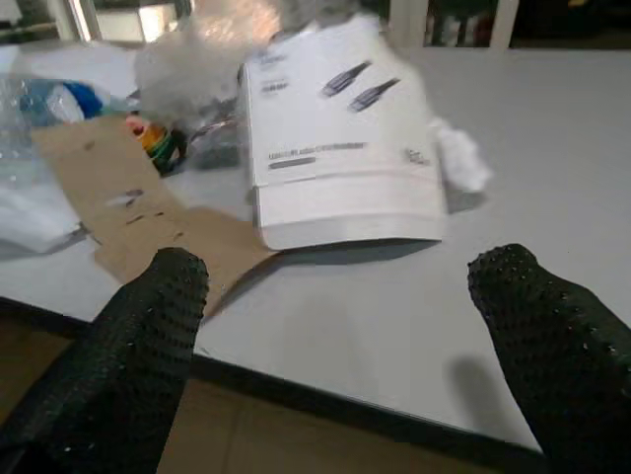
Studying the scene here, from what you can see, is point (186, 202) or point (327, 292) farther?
point (186, 202)

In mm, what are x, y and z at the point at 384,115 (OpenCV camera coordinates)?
(33, -56, 192)

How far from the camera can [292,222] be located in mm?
176

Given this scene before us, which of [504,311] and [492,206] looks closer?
[504,311]

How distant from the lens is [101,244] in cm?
19.9

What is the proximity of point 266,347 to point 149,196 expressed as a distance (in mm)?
132

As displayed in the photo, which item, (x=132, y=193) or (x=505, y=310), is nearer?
(x=505, y=310)

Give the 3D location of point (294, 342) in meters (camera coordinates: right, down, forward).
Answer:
(-0.008, 0.041, 0.149)

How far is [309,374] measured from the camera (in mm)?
138

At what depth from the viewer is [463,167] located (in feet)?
0.682

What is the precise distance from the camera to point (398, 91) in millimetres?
201

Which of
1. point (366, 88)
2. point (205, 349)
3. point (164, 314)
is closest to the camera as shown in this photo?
point (164, 314)

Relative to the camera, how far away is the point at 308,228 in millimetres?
175

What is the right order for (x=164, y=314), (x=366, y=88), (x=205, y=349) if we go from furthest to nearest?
(x=366, y=88)
(x=205, y=349)
(x=164, y=314)

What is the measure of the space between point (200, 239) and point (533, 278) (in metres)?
0.150

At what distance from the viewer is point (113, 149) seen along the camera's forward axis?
232 mm

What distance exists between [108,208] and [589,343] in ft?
0.728

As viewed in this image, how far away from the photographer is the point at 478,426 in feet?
0.393

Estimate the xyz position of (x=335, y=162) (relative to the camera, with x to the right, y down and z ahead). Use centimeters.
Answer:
(0.9, -3.2, 18.3)

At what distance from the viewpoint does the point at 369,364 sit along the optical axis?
140 millimetres

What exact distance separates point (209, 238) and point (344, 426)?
0.347 feet

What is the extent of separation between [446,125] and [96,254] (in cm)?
19.2

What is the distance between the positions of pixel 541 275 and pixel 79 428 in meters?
0.084
